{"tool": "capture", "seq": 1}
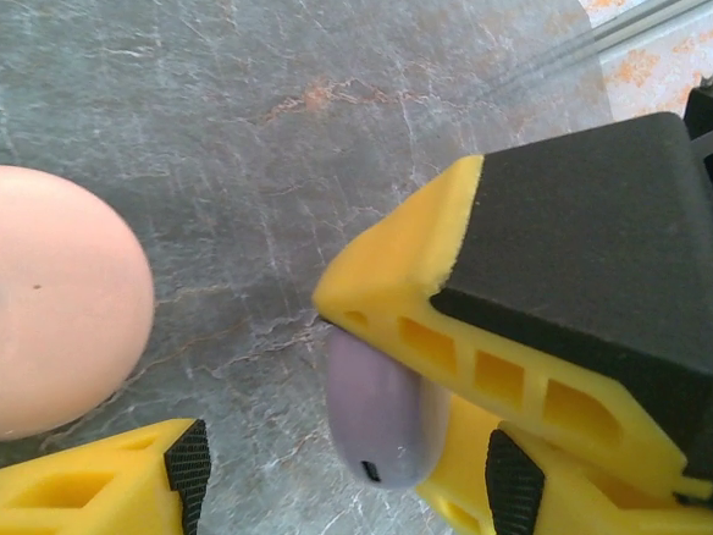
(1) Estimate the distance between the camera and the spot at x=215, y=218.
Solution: 5.4 inches.
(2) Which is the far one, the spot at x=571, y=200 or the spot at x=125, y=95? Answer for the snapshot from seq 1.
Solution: The spot at x=125, y=95.
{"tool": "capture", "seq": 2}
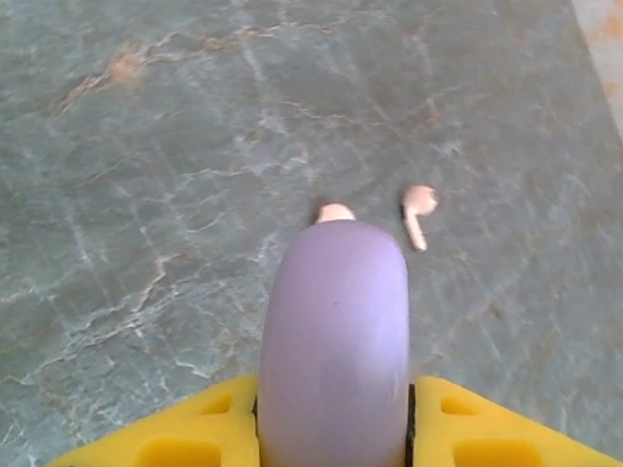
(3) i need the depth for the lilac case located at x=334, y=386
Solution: 2.7 inches.
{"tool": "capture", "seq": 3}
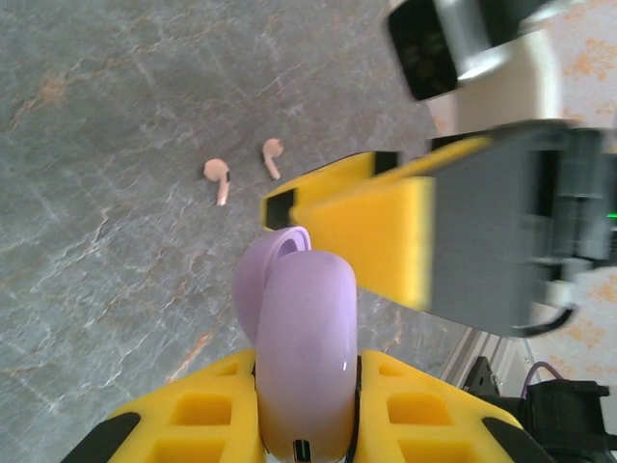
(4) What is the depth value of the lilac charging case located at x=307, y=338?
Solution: 2.7 inches.
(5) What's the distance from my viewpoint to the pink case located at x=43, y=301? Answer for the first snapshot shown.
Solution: 3.2 inches.
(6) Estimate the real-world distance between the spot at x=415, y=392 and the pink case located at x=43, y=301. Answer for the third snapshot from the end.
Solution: 2.7 inches.
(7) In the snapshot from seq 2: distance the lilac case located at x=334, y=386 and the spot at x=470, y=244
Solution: 10.8 inches.
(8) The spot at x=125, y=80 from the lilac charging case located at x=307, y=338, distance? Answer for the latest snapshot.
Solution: 9.4 inches.
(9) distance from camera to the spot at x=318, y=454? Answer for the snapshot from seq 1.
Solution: 5.8 inches.
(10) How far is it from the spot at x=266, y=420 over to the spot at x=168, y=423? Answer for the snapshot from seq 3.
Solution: 0.7 inches.
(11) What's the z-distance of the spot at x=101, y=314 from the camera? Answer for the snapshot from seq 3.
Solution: 7.9 inches.
